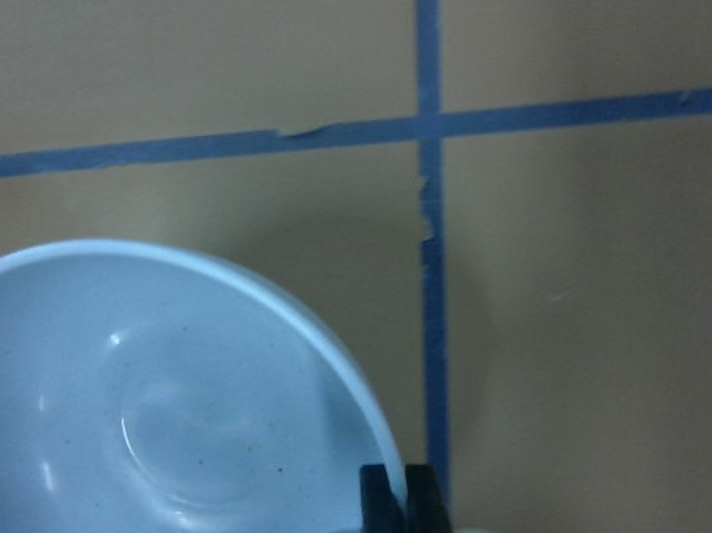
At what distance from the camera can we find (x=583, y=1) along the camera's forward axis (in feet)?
0.812

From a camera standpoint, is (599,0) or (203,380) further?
(599,0)

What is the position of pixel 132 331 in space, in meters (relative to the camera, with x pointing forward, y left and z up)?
(0.190, 0.069, -0.020)

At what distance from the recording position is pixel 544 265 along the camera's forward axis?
253 mm

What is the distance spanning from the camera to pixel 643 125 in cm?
24.8

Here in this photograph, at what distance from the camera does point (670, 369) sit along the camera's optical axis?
0.823 feet

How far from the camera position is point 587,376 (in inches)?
9.99

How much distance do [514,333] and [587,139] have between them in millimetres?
84

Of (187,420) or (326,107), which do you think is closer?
(187,420)

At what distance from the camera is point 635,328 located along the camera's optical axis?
25.1 centimetres

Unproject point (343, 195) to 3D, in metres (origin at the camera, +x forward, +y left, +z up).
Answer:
(0.259, 0.005, 0.030)

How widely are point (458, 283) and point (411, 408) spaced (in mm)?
56

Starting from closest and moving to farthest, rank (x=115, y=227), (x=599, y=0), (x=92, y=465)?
(x=92, y=465)
(x=599, y=0)
(x=115, y=227)

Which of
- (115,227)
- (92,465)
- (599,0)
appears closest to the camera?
(92,465)

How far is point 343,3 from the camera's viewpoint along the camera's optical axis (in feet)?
0.838

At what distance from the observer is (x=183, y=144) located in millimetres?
263

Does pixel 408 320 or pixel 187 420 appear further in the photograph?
pixel 408 320

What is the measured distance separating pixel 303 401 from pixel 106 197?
13.7 cm

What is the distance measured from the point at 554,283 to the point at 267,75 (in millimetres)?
147

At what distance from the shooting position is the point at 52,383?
0.189 meters

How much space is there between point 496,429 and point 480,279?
6.4 cm

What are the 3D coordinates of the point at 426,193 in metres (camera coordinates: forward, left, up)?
(0.256, -0.029, 0.030)

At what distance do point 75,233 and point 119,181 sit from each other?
0.100 feet
